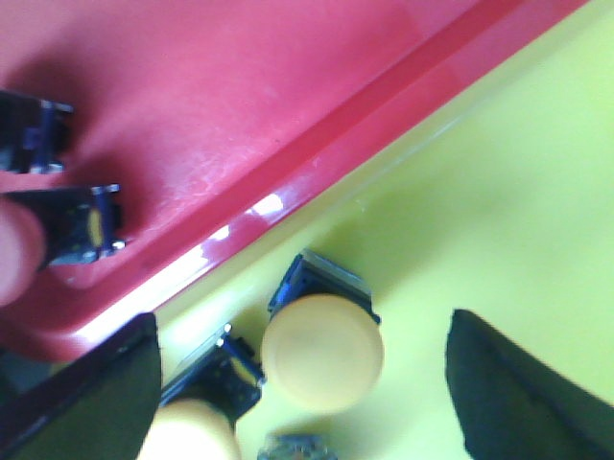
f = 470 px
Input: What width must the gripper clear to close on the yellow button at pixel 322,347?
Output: 3.7 cm
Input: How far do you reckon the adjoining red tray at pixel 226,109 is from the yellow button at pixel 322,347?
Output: 11.5 cm
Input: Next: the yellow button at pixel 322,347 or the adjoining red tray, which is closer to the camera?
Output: the yellow button
